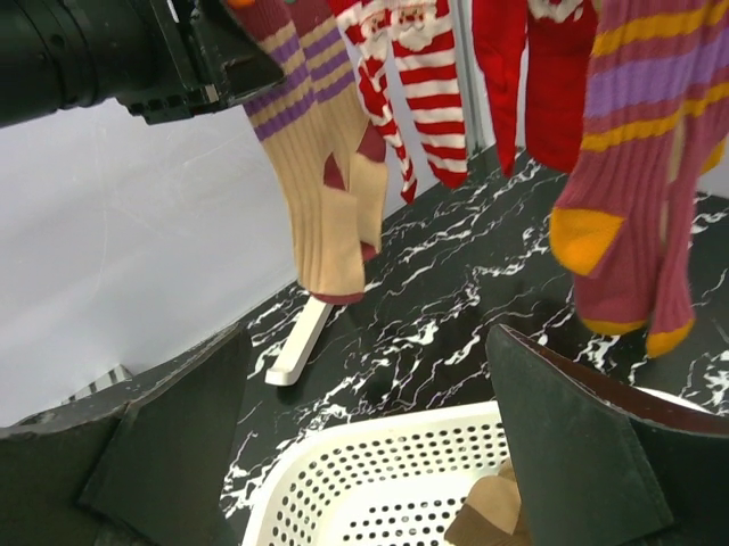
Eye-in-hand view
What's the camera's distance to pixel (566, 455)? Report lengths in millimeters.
87 mm

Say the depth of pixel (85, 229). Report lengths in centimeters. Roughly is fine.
55 cm

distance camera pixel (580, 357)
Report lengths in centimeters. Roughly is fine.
46 cm

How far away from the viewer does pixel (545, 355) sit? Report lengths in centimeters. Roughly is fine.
11 cm

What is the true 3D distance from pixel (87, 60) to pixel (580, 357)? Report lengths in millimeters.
476 mm

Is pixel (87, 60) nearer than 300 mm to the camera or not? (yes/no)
yes

